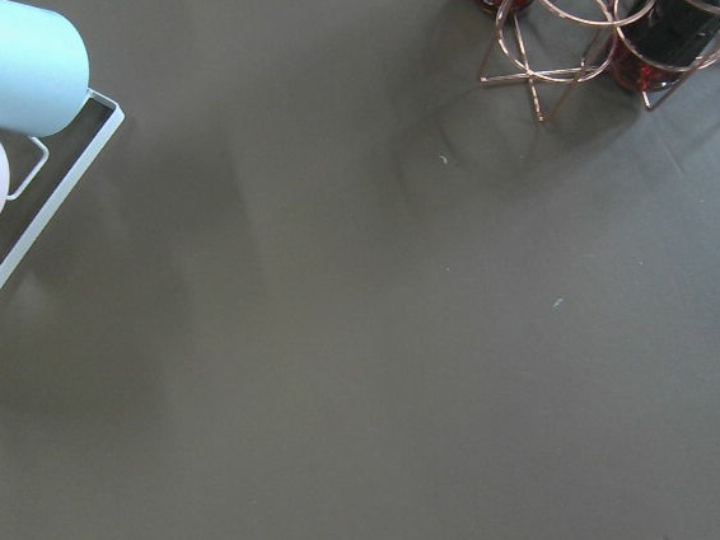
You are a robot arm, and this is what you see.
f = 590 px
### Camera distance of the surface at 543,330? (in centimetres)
The depth is 42.1 centimetres.

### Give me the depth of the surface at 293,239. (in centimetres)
It's about 42.6 centimetres away.

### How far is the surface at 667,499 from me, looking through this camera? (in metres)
Maybe 0.394 metres.

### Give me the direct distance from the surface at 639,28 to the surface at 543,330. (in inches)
It's about 9.1 inches.

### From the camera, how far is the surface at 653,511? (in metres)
I'd say 0.391 metres.

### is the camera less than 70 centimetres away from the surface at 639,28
Yes

